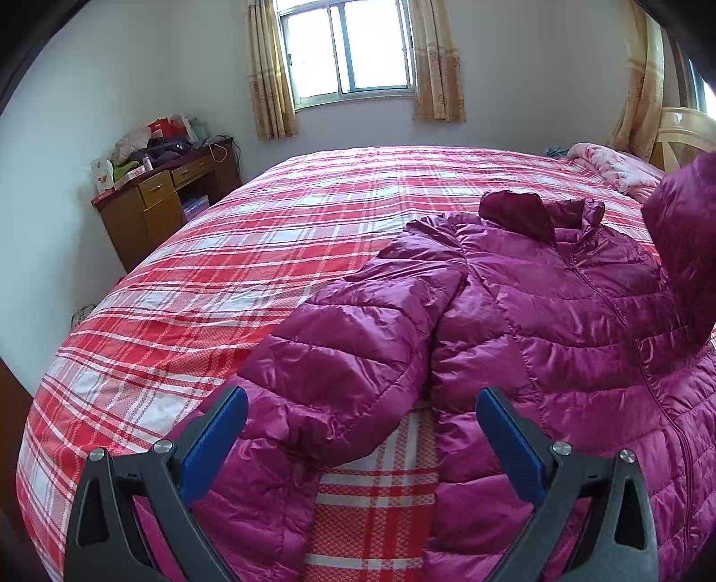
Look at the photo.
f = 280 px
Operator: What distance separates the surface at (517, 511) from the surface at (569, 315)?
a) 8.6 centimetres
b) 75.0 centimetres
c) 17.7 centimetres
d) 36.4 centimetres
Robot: c
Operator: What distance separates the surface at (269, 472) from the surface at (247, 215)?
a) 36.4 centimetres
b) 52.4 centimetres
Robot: b
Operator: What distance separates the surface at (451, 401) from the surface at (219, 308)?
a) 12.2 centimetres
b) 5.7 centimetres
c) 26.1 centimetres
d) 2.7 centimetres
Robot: c
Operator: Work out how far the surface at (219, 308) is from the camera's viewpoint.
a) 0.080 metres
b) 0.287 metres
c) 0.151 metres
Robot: b
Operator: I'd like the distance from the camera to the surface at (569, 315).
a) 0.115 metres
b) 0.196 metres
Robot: b
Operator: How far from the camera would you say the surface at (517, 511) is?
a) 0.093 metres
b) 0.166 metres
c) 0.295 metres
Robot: a
